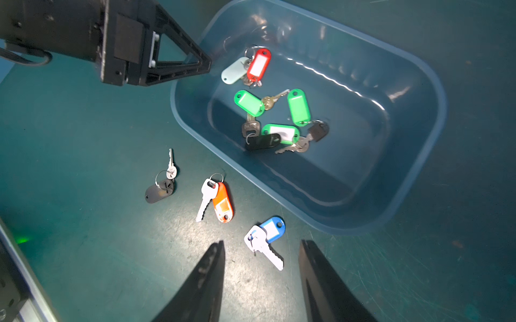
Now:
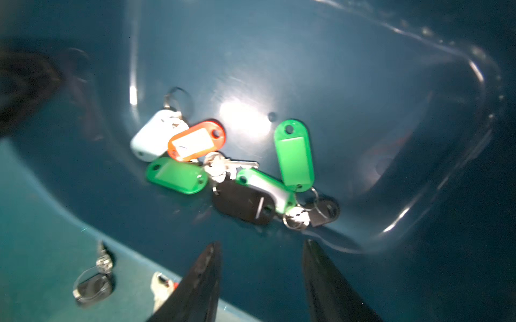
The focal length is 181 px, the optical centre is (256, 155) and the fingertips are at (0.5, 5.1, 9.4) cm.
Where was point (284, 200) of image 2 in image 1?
[292, 134]
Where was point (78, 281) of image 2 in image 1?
[156, 180]
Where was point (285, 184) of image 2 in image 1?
[294, 121]
